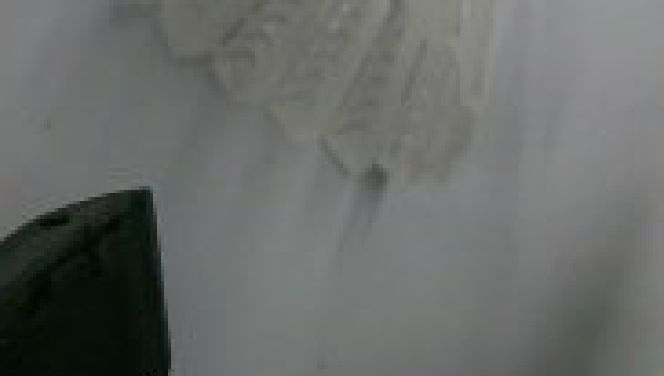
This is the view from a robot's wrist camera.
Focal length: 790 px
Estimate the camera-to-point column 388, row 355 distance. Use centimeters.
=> Approximately 13.8 cm.
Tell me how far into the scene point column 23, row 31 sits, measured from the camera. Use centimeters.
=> It's roughly 14.7 cm from the lens.
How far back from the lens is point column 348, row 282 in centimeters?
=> 13.9 cm from the camera.
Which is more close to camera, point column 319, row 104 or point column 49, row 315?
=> Should be point column 49, row 315.
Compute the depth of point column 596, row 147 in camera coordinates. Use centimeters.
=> The depth is 13.7 cm.
